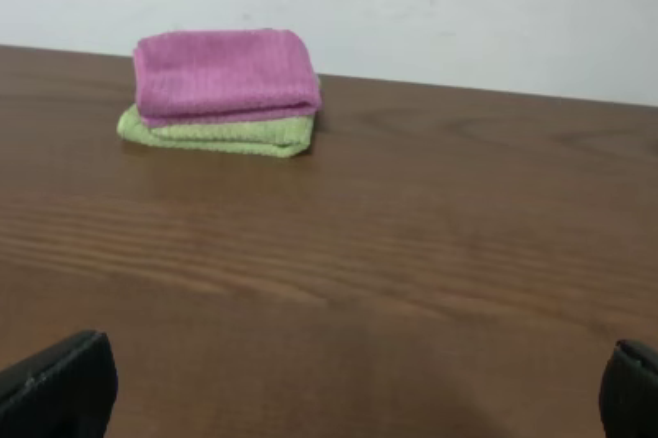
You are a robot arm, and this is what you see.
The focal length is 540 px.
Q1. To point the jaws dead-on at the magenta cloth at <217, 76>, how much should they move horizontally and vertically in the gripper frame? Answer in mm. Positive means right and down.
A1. -121, 56

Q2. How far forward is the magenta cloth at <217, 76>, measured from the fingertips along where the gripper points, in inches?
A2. 15.2

